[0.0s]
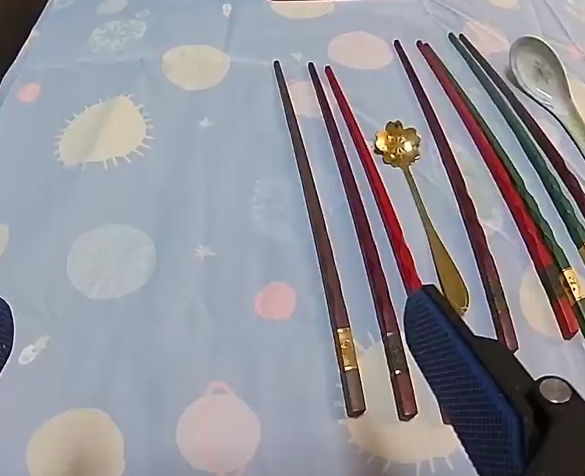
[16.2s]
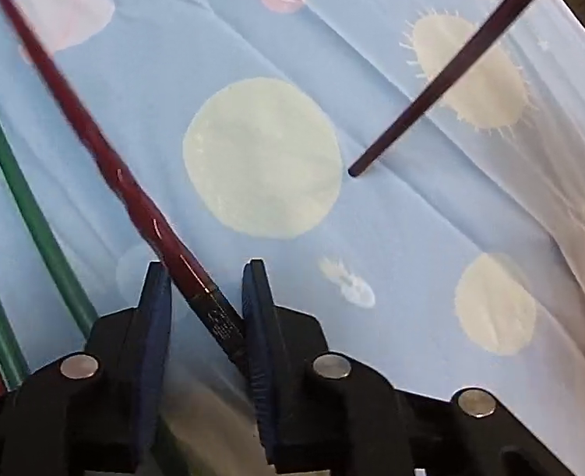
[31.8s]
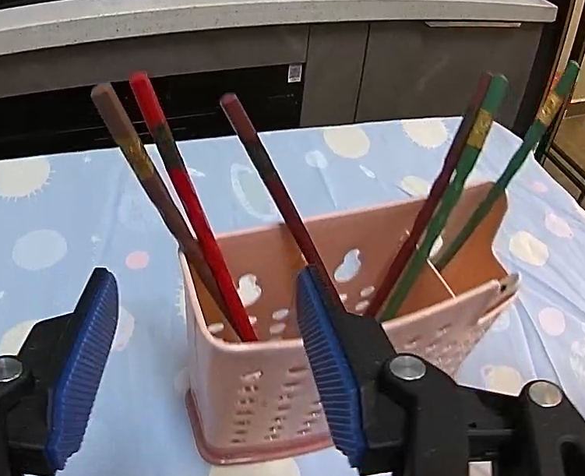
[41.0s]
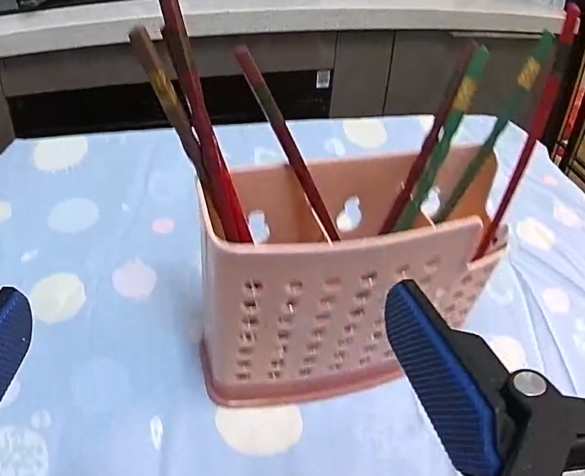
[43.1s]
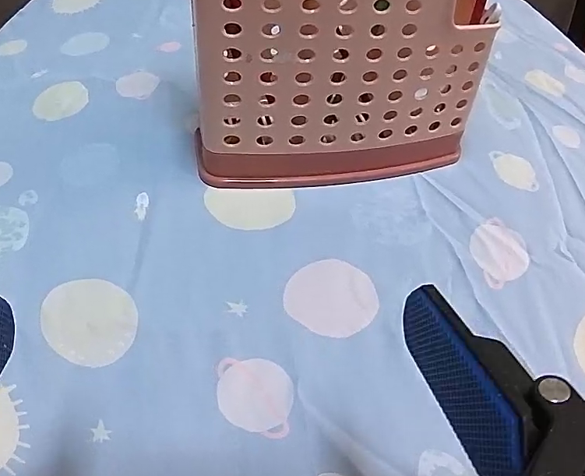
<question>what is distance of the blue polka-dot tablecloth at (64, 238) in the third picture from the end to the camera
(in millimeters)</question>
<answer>373</answer>
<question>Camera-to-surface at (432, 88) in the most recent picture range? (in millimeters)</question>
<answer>268</answer>
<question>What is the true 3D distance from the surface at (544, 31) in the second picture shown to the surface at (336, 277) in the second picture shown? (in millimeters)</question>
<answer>193</answer>
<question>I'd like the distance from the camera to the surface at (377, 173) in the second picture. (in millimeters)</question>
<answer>156</answer>
